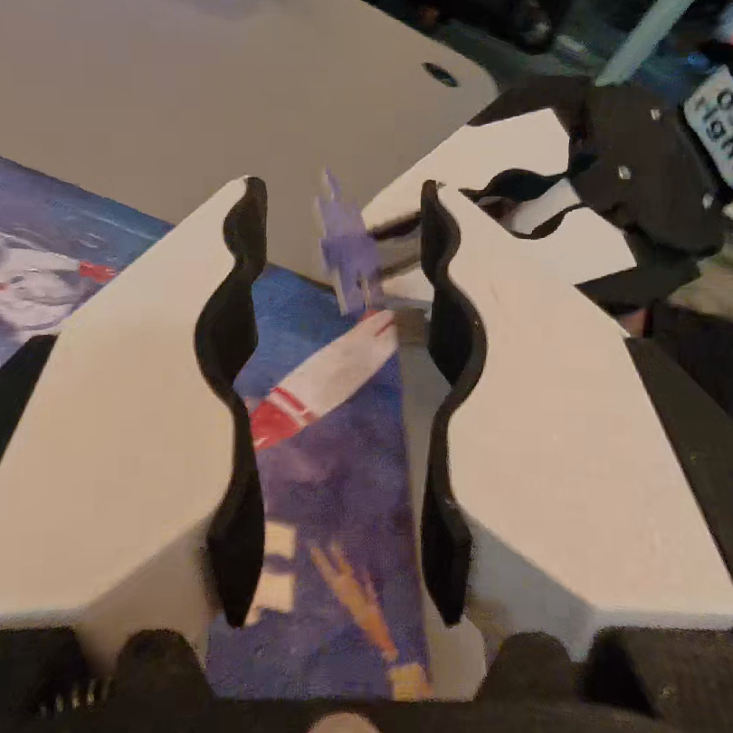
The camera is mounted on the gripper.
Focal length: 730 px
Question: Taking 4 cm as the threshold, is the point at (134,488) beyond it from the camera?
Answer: Yes

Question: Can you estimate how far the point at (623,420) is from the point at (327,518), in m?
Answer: About 0.173 m, straight-line.

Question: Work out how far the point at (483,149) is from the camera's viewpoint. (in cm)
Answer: Looks like 23.3 cm.

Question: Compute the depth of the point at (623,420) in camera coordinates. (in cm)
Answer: Maybe 8.5 cm.

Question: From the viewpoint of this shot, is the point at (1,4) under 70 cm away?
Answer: Yes

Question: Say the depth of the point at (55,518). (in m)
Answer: I'd estimate 0.073 m.

